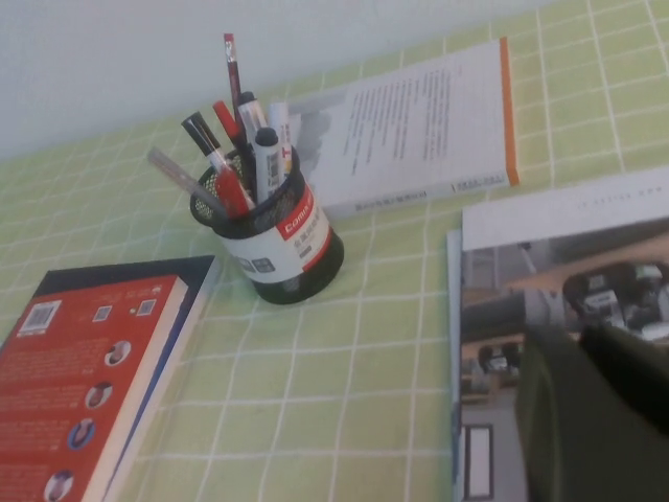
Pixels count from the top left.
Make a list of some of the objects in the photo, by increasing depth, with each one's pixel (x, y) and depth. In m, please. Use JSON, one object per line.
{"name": "magazine", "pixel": [570, 259], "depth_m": 0.414}
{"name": "marker pen", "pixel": [267, 146], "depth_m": 0.422}
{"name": "marker pen", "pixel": [278, 116], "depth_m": 0.437}
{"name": "red pencil", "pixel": [229, 38], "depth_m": 0.466}
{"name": "black mesh pen holder", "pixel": [287, 248], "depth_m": 0.471}
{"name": "marker pen", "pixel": [253, 118], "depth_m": 0.471}
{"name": "marker pen", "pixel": [195, 127], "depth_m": 0.481}
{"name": "red book", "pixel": [76, 366], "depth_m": 0.519}
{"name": "white book", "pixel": [439, 127], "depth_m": 0.562}

